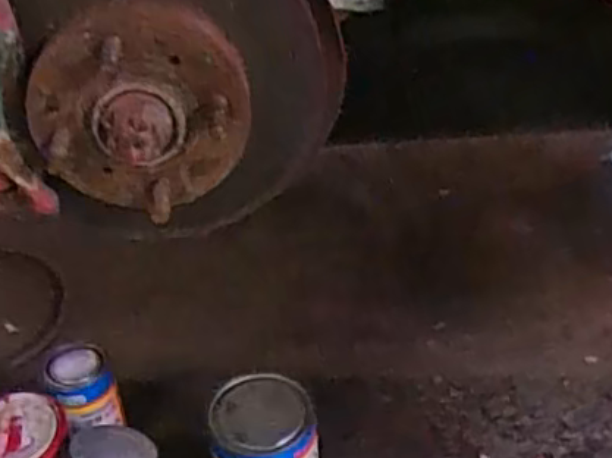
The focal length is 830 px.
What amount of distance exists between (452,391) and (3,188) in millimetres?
642

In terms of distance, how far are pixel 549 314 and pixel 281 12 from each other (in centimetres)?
92.8

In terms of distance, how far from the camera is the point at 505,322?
1349 mm

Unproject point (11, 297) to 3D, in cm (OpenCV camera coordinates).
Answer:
(-51.4, 11.8, 141.6)

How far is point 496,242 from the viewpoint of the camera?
4.674 feet

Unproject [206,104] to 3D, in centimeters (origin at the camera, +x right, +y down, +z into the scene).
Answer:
(-6.1, -7.5, 51.1)

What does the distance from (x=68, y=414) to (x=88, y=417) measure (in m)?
0.024

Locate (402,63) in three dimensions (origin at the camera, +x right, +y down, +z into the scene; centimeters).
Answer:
(9.2, -15.9, 83.3)

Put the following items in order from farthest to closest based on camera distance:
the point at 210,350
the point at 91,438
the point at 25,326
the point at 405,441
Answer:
1. the point at 210,350
2. the point at 25,326
3. the point at 405,441
4. the point at 91,438

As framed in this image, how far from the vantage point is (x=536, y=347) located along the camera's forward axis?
1316 millimetres

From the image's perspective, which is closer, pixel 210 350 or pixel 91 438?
pixel 91 438

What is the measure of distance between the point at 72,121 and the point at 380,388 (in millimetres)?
635

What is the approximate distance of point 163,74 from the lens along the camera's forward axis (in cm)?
49.3

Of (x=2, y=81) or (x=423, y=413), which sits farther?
(x=423, y=413)

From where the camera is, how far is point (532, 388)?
1.004 m

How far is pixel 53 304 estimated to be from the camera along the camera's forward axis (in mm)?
1388

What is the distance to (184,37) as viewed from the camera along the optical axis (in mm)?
497

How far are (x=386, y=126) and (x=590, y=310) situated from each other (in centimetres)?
57.5

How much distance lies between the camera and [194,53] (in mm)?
492

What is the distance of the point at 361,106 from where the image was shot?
913 millimetres

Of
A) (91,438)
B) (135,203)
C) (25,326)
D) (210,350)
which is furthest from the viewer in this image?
(210,350)

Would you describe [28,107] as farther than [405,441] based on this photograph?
No

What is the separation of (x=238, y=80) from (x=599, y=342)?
0.953 m
